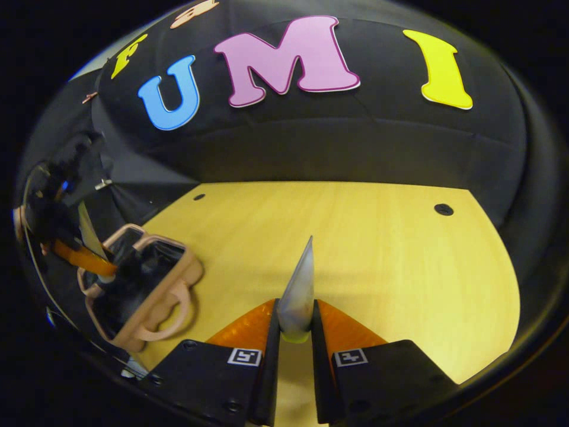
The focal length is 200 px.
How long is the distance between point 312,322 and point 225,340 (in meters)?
0.055

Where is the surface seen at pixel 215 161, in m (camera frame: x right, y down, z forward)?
(-0.271, -0.234, 0.685)

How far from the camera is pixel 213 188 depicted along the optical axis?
0.800 m

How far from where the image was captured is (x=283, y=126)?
484 mm

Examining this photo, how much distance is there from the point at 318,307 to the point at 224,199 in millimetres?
617

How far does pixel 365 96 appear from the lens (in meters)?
0.342

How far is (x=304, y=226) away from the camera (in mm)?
437

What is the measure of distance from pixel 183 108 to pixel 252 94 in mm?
276

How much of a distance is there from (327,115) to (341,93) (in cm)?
7.8

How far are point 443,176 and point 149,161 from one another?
1240mm

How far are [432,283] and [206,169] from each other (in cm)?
85.0

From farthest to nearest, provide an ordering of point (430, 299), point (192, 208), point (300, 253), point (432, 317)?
point (192, 208), point (300, 253), point (430, 299), point (432, 317)

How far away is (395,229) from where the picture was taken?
359 mm

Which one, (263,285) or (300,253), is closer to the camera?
(263,285)

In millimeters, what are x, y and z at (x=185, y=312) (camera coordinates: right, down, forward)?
(-171, 190, 251)

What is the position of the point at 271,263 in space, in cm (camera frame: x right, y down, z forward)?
(-2.6, 11.0, 36.2)

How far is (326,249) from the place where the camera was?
36.2 centimetres

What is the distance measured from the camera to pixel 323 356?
6.0cm

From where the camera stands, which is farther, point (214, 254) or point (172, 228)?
point (172, 228)

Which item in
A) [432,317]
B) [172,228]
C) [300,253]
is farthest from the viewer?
[172,228]

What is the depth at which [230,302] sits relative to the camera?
0.967 feet

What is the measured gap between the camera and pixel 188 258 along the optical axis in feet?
1.089
